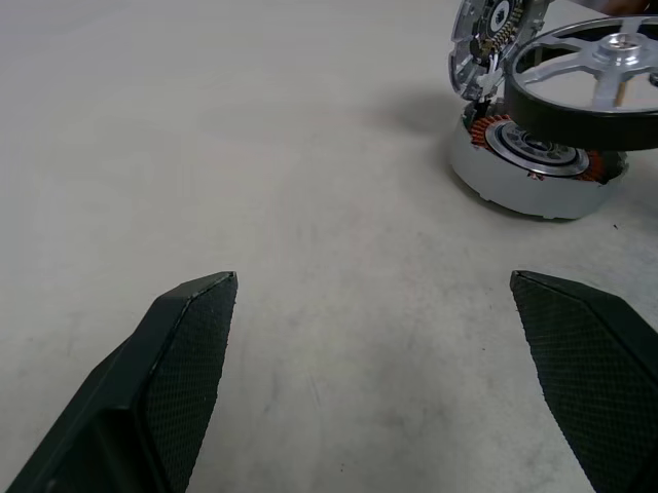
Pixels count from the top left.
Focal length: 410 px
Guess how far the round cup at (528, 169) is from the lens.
16.8 cm
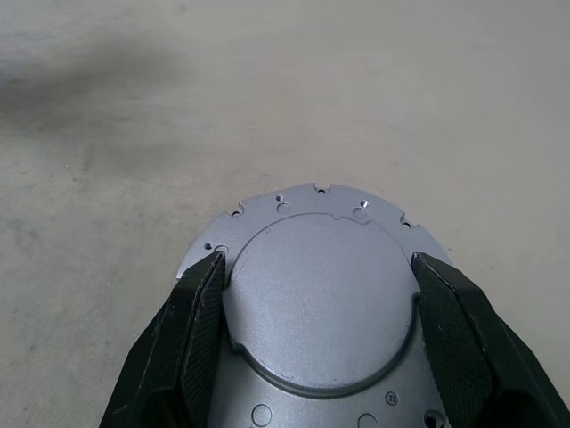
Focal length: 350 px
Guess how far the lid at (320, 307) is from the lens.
9.3 cm
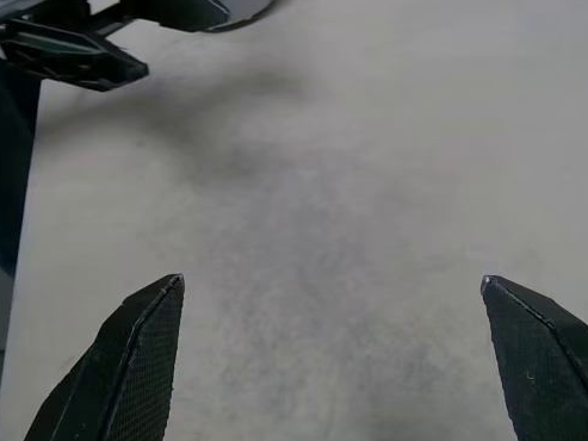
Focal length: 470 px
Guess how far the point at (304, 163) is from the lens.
27.2 cm
